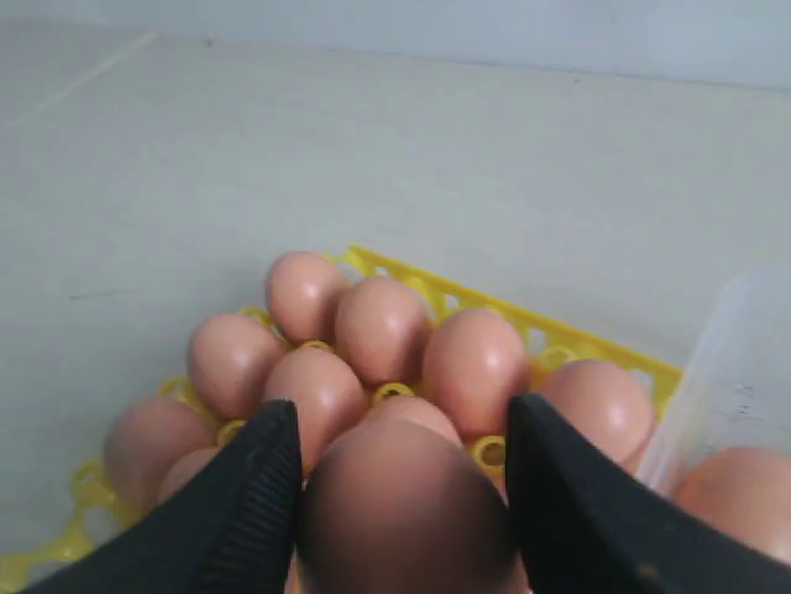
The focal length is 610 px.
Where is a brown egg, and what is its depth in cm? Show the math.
Location: (235, 352)
Edge pixels: (207, 405), (251, 318)
Size in pixels = sqrt((251 - 207)^2 + (405 - 318)^2) = 97 px
Physical size ≈ 4.1 cm
Distance from the camera = focal length * physical size / size in pixels = 610 * 4.1 / 97 = 25.8 cm
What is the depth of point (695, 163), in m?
0.37
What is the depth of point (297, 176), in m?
0.47
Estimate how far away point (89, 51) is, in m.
0.79
